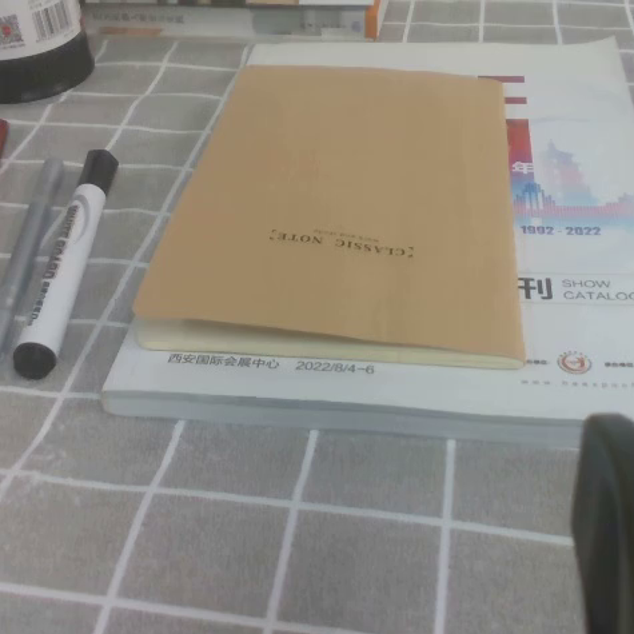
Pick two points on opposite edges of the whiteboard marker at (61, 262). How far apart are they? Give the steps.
Physical span ≈ 1.4 cm
Endpoints: (49, 258), (83, 270)
Apparent span = √((83 - 49)² + (270 - 258)²) = 36 px
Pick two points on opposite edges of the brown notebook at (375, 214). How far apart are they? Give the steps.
Physical span ≈ 14.3 cm
Endpoints: (179, 204), (511, 222)
Apparent span = √((511 - 179)² + (222 - 204)²) = 332 px
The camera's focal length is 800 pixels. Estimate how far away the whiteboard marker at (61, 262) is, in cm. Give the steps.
Distance from the camera = focal length · physical span / apparent span = 800 · 1.4 / 36 = 31.1 cm
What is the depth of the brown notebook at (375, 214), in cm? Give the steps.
Distance from the camera = focal length · physical span / apparent span = 800 · 14.3 / 332 = 34.5 cm
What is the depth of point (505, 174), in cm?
37.6
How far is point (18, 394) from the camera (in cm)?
30.1
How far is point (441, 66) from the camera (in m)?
0.471
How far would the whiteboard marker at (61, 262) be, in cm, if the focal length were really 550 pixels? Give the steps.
Distance from the camera = focal length · physical span / apparent span = 550 · 1.4 / 36 = 21.4 cm
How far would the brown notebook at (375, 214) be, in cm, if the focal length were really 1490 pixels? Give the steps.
Distance from the camera = focal length · physical span / apparent span = 1490 · 14.3 / 332 = 64.2 cm
